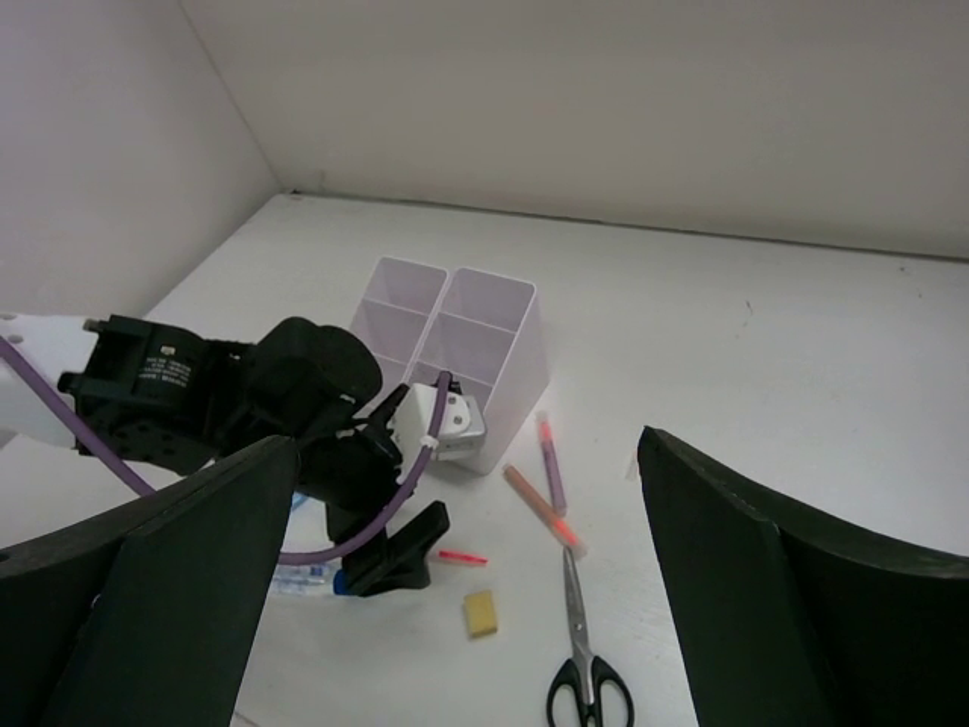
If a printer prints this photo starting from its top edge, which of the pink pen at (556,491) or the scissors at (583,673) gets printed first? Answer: the pink pen
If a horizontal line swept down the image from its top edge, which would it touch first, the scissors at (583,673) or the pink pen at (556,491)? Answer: the pink pen
